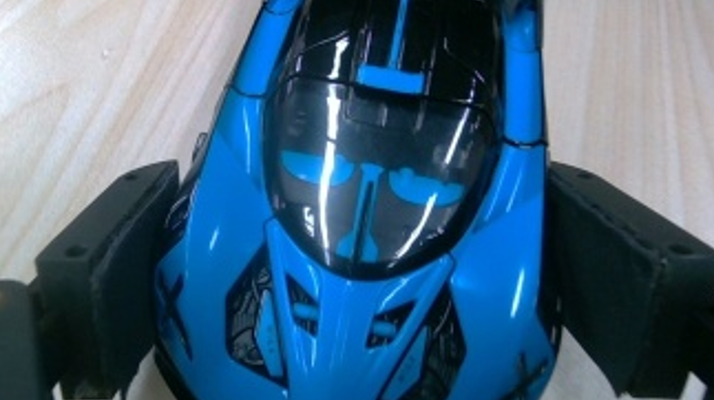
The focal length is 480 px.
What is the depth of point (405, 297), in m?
0.069
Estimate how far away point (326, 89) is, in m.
0.077
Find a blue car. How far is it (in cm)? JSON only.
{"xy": [354, 308], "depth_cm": 6.8}
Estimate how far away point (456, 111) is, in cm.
7.5
